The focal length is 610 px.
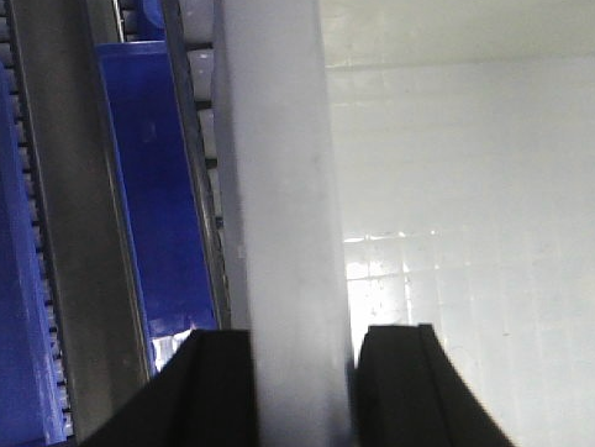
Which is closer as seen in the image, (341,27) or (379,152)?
(341,27)

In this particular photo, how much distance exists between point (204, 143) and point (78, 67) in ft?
0.279

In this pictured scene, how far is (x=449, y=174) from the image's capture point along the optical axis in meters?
0.328

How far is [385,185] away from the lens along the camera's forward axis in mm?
323

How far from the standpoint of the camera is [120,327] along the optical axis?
0.328 m

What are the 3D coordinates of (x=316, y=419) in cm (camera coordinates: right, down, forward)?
(0.3, 2.9, 9.1)

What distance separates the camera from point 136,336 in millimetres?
330

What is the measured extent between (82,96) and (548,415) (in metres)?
0.310

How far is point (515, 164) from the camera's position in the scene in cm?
33.4

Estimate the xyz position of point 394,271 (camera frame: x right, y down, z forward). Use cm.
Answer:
(5.1, 2.5, 32.2)

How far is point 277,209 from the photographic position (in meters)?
0.100

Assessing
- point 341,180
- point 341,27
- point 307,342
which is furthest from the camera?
point 341,180

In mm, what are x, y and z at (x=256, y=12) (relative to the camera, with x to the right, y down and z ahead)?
(-7, -37, 106)

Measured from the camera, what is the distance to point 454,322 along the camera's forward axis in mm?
325

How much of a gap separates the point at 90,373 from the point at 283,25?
0.265m

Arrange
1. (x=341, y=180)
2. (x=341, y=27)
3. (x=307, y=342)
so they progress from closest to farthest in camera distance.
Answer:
(x=307, y=342), (x=341, y=27), (x=341, y=180)

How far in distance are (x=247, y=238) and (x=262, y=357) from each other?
19 millimetres

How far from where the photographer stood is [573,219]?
0.338m

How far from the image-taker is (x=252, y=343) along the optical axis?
0.310 feet

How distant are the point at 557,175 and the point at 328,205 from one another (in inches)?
10.91

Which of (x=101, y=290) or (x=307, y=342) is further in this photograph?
(x=101, y=290)

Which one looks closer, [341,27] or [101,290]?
[341,27]

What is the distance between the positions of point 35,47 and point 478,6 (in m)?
0.238
